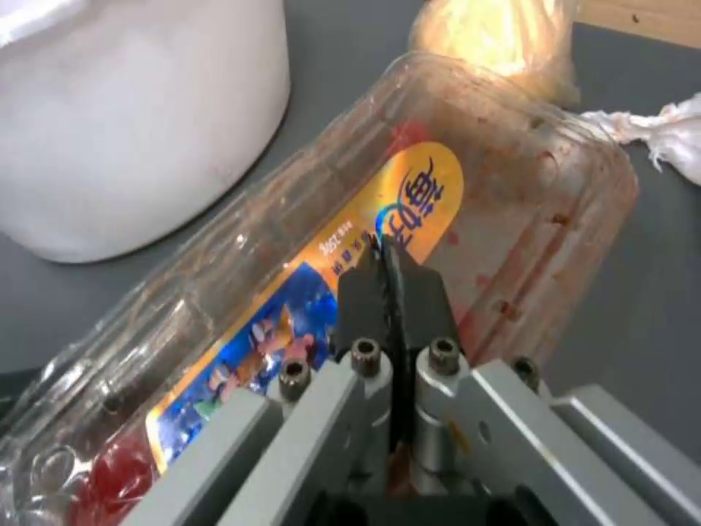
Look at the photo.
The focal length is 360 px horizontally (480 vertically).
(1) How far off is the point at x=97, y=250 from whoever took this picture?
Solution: 0.182 metres.
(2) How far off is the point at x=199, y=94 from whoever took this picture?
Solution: 0.166 metres.
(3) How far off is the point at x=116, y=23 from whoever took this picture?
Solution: 0.130 metres.
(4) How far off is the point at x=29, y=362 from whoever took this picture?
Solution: 0.159 metres.
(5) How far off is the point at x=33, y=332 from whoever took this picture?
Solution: 0.168 metres.
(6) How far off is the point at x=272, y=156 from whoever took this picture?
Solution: 0.200 metres.
